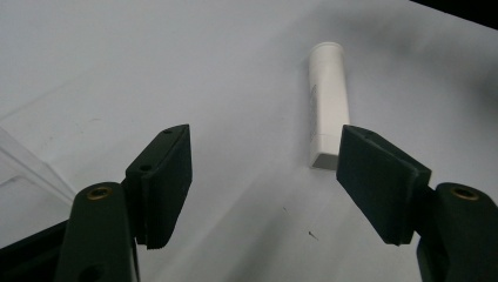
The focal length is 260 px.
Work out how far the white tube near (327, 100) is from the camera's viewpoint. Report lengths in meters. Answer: The camera is 0.156 m from the white tube near (327, 100).
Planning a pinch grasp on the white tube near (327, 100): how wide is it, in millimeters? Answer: roughly 21 mm
